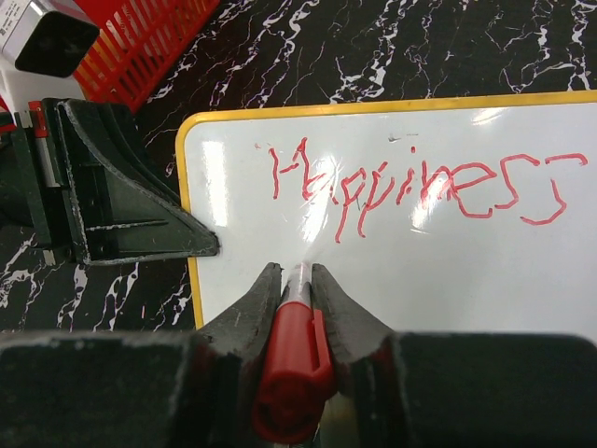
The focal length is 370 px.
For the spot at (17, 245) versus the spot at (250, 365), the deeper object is the spot at (17, 245).
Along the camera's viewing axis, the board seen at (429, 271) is 205 mm out.
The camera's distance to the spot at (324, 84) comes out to 441 mm.
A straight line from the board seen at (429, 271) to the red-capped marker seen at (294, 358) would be 154 mm long.
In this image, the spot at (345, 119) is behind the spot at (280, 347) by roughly 120 mm.
